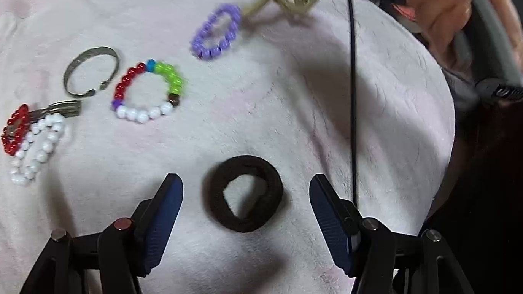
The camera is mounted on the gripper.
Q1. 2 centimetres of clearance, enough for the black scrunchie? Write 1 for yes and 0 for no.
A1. 0

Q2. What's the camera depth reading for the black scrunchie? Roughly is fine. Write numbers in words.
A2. Thirteen centimetres.

